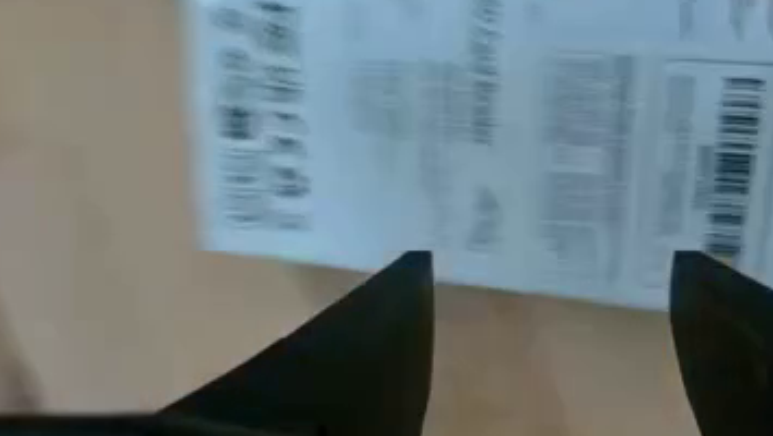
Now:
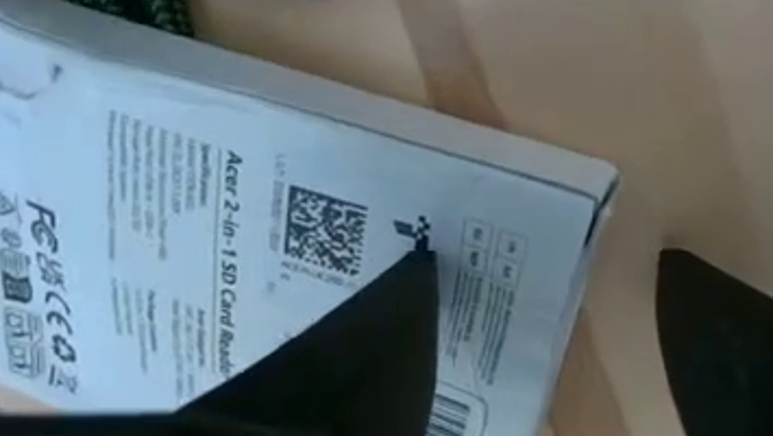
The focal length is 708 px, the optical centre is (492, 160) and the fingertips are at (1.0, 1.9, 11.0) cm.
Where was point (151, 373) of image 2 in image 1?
[391, 170]
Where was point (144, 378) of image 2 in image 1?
[382, 179]
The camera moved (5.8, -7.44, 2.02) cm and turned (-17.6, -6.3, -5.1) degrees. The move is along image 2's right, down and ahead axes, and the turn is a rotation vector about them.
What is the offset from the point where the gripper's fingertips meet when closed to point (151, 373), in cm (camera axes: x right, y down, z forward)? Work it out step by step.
Match in image 1: (391, 170)
Lens distortion: small
With the camera's turn undone = (391, 170) rotated by (17.6, 6.3, 5.1) degrees = (477, -59)
Disparity in y = -59 - 373 = -432 px
Pixels from centre = -59 - 160 = -219 px
Depth = (focal length * move down - pixels from centre * move ahead) / disparity = (708 * (-7.44) - (-219) * 2.02) / (-432) = (-5267.52 - (-442.38)) / (-432) = -4825.14 / (-432) = 11.2 cm
Right of the camera = (x - centre x) * depth / focal length = (151 - 492) * 11.2 / 708 = -5.4 cm
Down from the camera = (y - centre y) * depth / focal length = (373 - 160) * 11.2 / 708 = 3.4 cm
From the fingertips = (right, down, depth) - fingertips = (-5.4, 3.4, 11.2) - (1.0, 1.9, 11.0) = (-6.4, 1.5, 0.2) cm
Between the fingers? no
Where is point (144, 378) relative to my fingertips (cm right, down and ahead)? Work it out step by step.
Match in image 1: (382, 179)
Lens distortion: small
With the camera's turn undone = (382, 179) rotated by (17.6, 6.3, 5.1) degrees = (467, -50)
Disparity in y = -50 - 378 = -428 px
Pixels from centre = -50 - 160 = -210 px
Depth = (focal length * move down - pixels from centre * move ahead) / disparity = (708 * (-7.44) - (-210) * 2.02) / (-428) = (-5267.52 - (-424.2)) / (-428) = -4843.32 / (-428) = 11.3 cm
Right of the camera = (x - centre x) * depth / focal length = (144 - 492) * 11.3 / 708 = -5.6 cm
Down from the camera = (y - centre y) * depth / focal length = (378 - 160) * 11.3 / 708 = 3.5 cm
From the fingertips = (right, down, depth) - fingertips = (-5.6, 3.5, 11.3) - (1.0, 1.9, 11.0) = (-6.6, 1.6, 0.3) cm
Between the fingers? no
